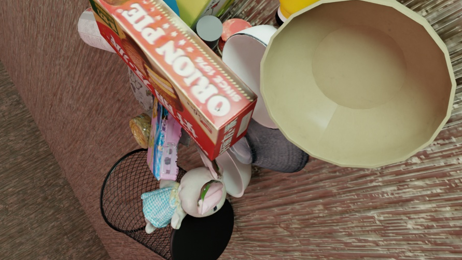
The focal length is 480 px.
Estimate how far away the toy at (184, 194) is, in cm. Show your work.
Edge pixels: (145, 230), (220, 170)
Actual size ≈ 14.9 cm
Apparent size = √((220 - 145)² + (230 - 170)²) = 96 px
Depth = focal length · actual size / apparent size = 480 · 14.9 / 96 = 74.5 cm
